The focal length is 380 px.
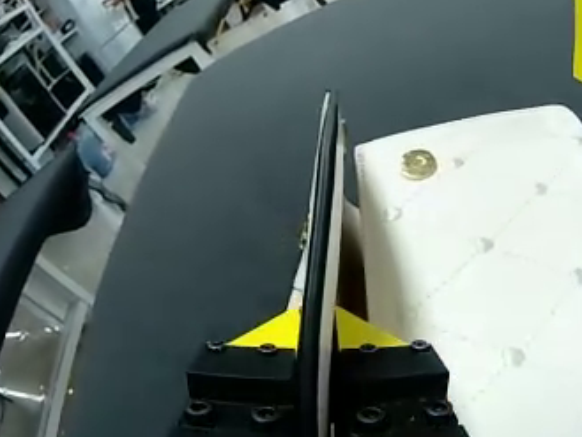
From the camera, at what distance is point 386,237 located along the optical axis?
0.15 meters

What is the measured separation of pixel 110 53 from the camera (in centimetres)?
418.0

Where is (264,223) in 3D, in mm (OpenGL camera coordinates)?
(-22, -5, -316)

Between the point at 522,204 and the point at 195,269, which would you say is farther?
the point at 195,269

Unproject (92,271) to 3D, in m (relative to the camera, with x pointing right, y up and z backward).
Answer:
(-1.237, -0.356, -2.099)

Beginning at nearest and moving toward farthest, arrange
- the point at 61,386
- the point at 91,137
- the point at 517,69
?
the point at 517,69
the point at 61,386
the point at 91,137

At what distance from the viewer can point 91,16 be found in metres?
3.97

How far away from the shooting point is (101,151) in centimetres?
309.5

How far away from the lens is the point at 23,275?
2.406 ft

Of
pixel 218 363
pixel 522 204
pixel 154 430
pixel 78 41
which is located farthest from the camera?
pixel 78 41

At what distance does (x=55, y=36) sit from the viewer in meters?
3.46

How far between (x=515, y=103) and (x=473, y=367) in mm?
235

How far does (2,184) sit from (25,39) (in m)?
1.88

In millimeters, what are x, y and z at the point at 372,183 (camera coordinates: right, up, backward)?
(39, 17, -178)

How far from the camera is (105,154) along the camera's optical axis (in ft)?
10.32

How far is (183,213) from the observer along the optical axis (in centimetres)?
39.7

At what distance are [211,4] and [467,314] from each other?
1.83 meters

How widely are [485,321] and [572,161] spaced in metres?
0.10

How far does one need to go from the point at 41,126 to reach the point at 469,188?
3925 millimetres

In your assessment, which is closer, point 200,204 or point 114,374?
point 114,374

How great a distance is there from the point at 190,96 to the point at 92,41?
4.55 metres

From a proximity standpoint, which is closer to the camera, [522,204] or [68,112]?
[522,204]

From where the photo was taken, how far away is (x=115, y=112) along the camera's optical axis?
4.990ft
